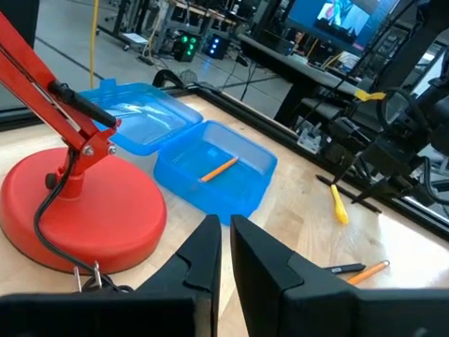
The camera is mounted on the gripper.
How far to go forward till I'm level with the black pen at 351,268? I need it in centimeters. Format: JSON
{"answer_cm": 22.4}
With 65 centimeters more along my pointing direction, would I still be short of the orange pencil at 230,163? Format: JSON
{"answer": false}
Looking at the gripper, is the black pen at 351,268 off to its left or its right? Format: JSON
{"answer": "right"}
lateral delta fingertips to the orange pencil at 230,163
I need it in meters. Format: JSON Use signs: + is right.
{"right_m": 0.047}
